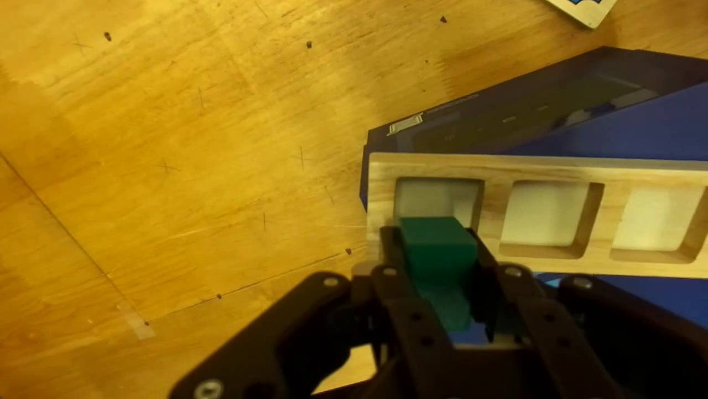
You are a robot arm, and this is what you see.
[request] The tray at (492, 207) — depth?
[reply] Depth: 16.3 centimeters.
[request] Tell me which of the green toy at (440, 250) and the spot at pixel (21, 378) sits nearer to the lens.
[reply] The green toy at (440, 250) is nearer the lens.
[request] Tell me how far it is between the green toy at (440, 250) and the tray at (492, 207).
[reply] My estimate is 4.0 centimeters.
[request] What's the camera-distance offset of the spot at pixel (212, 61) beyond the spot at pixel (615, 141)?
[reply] Looks like 11.5 centimeters.
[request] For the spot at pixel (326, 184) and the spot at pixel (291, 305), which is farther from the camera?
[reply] I think the spot at pixel (326, 184).
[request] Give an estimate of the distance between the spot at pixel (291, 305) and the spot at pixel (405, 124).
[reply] It comes to 19.4 centimeters.
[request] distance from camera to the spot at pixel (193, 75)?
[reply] It's 29.4 centimeters away.
